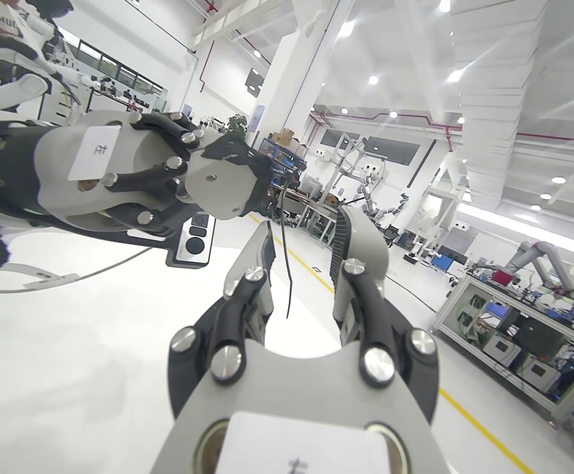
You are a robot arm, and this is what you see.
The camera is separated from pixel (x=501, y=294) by 7.8 feet.
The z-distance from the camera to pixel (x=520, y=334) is 8.0 feet.
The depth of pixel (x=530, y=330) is 7.9 feet.
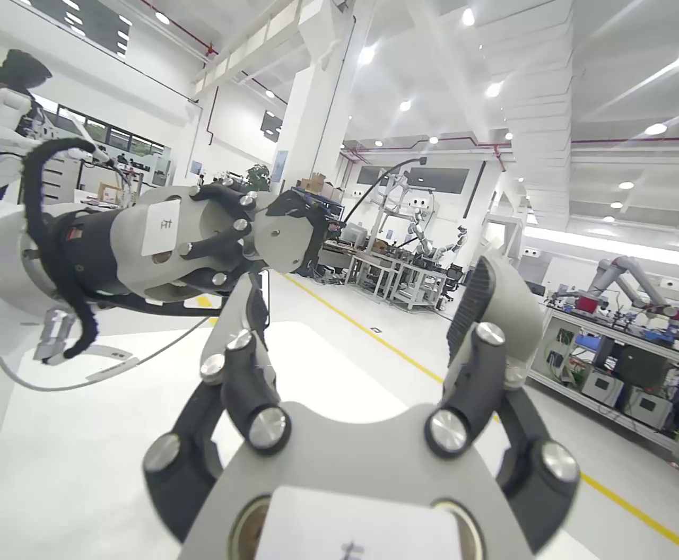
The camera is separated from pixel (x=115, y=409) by 1.2 feet.
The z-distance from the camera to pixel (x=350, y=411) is 1.7 feet.
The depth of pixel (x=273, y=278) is 11.9 feet.
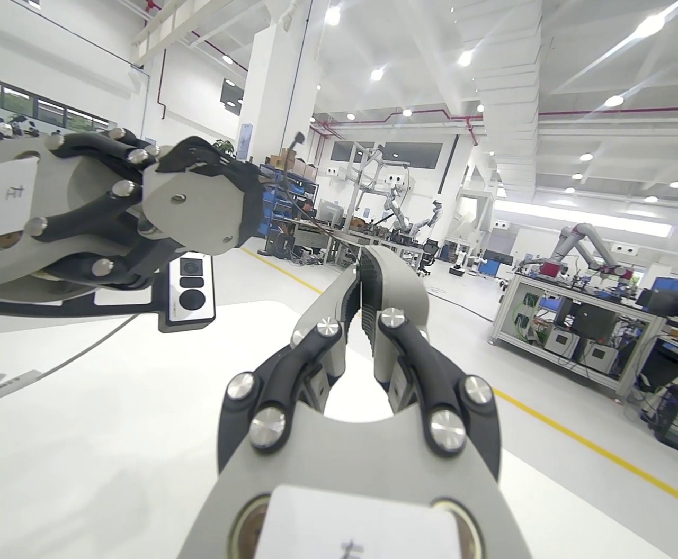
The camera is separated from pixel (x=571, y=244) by 9.4 feet.
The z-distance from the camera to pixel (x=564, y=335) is 8.5 feet.
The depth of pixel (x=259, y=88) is 16.7 feet.
